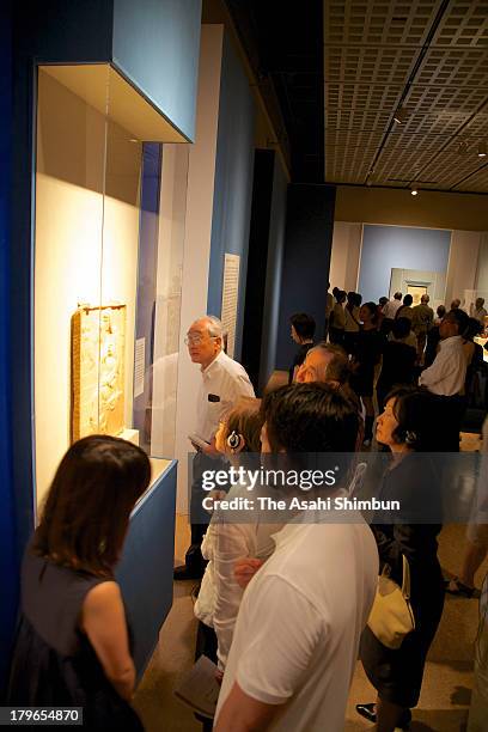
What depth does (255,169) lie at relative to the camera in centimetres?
724

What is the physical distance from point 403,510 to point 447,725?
1.14 metres

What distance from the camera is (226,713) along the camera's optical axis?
45.0 inches

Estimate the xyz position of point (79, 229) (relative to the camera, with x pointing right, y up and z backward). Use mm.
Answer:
(-550, 458, -2062)

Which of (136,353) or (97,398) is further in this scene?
(136,353)

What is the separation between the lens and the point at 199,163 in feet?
13.7

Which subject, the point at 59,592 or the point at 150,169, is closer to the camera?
the point at 59,592

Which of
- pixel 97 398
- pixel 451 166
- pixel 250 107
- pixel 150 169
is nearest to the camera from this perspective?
pixel 97 398

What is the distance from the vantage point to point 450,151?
8383 millimetres

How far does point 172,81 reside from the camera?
218 centimetres

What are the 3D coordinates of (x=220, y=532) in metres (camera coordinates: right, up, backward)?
(-0.07, -0.48, -1.78)

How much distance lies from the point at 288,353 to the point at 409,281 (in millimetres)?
3376

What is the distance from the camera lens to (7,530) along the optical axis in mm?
1663

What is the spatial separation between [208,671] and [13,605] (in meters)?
0.65

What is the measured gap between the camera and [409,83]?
5.45m

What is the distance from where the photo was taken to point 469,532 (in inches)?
145

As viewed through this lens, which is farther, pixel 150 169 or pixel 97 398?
pixel 150 169

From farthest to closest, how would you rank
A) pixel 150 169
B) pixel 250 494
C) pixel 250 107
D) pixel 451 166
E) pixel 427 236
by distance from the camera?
pixel 427 236, pixel 451 166, pixel 250 107, pixel 150 169, pixel 250 494

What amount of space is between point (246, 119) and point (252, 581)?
16.0 ft

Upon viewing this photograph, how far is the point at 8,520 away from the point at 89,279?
34.8 inches

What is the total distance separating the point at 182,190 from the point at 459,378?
11.4ft

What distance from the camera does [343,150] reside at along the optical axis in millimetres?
8797

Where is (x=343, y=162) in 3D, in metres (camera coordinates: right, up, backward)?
(1.59, 3.25, -9.81)
